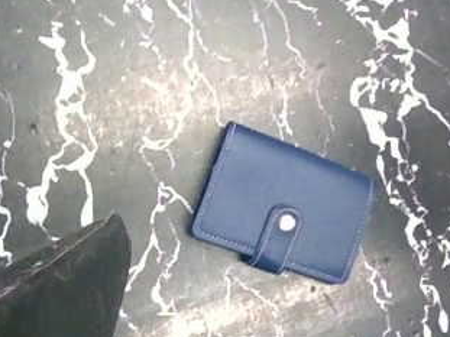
The width across the blue card holder works out to 11 cm.
